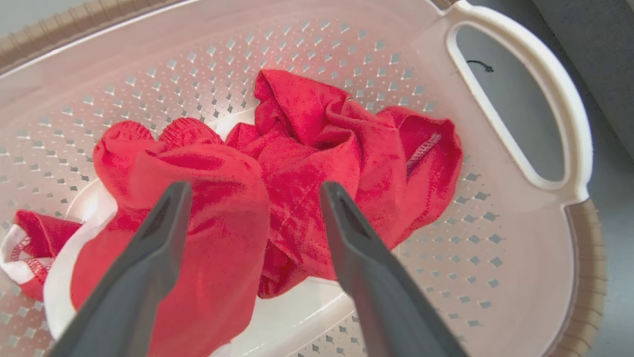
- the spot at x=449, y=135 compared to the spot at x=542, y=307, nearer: the spot at x=542, y=307
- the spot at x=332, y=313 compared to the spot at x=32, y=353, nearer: the spot at x=32, y=353
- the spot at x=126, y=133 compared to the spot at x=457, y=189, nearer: the spot at x=126, y=133
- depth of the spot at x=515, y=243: 21 centimetres
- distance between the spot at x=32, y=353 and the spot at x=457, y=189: 27 centimetres
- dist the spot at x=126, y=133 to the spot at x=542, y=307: 24 centimetres
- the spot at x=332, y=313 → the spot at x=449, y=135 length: 16 centimetres
